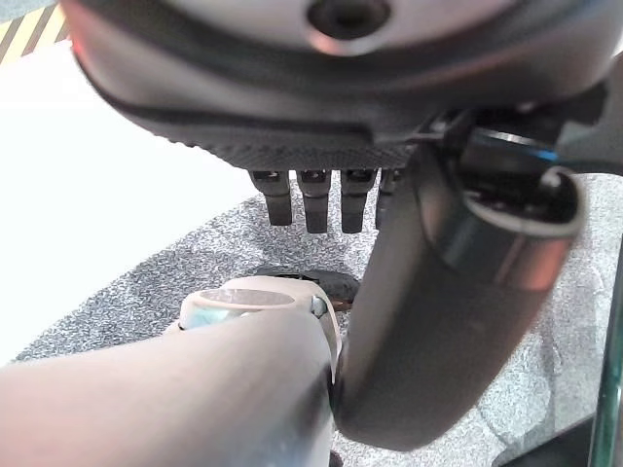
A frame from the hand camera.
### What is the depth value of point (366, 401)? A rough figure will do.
Approx. 0.09 metres

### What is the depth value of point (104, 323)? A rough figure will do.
Approx. 0.46 metres

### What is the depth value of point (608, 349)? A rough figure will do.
Approx. 0.21 metres

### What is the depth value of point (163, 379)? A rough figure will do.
Approx. 0.08 metres

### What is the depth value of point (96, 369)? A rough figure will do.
Approx. 0.08 metres

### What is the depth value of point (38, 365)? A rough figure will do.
Approx. 0.07 metres

